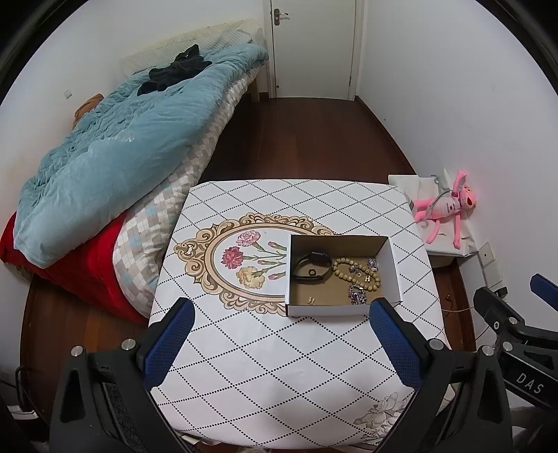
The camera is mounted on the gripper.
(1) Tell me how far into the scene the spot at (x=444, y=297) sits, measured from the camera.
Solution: 74.9 centimeters
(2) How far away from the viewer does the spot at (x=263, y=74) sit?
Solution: 172.7 centimeters
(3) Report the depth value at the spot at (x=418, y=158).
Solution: 105.1 centimeters
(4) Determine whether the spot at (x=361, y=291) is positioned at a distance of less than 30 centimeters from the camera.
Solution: no
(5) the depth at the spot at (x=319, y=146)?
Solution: 137.7 centimeters
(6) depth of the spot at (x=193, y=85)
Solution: 73.1 centimeters
